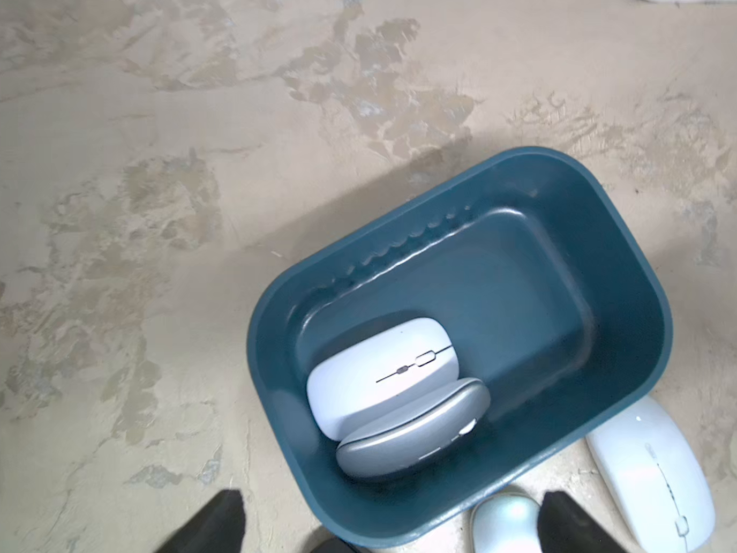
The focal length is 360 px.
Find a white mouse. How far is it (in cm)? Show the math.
Position in the image: (649, 468)
Opposite edges: (616, 501), (696, 459)
Apparent span = √((696 − 616)² + (501 − 459)²) = 90 px
Actual span ≈ 5.9 cm
Depth = focal length × actual span ÷ apparent span = 360 × 5.9 ÷ 90 = 23.6 cm
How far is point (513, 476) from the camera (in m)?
0.207
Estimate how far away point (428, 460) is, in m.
0.248
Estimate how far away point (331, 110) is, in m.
0.298
